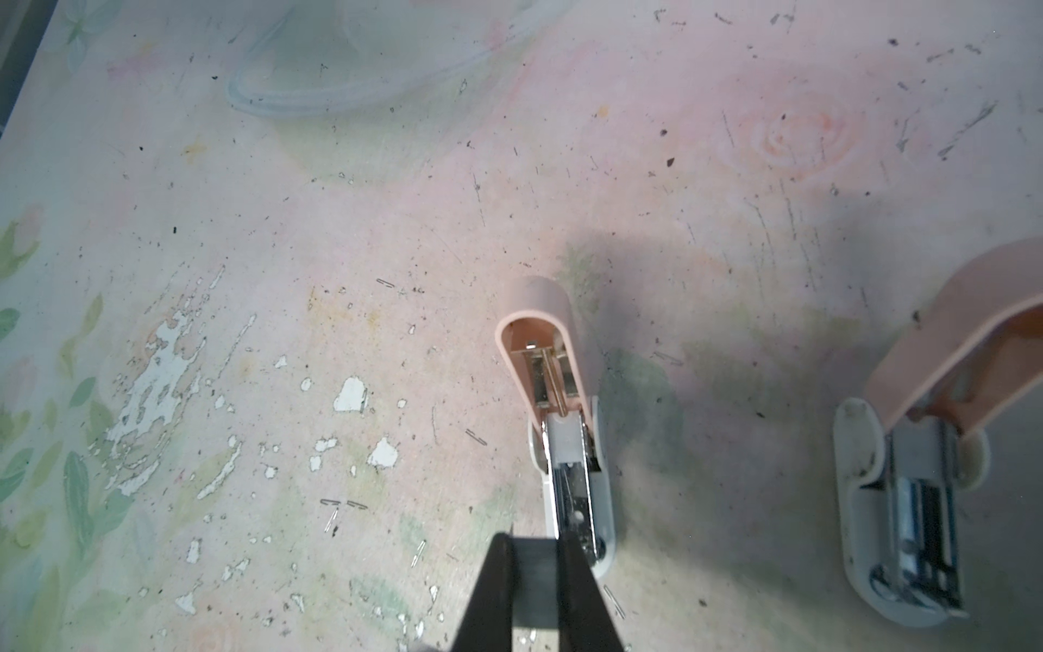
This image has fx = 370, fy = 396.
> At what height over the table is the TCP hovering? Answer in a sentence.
The tips are 0.067 m up.
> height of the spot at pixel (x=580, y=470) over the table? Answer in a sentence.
It's 0.017 m up.
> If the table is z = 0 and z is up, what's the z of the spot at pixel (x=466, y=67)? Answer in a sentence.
It's 0.000 m up.
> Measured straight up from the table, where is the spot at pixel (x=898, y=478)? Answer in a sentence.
Its height is 0.015 m.
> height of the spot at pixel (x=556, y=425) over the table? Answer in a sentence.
It's 0.022 m up.
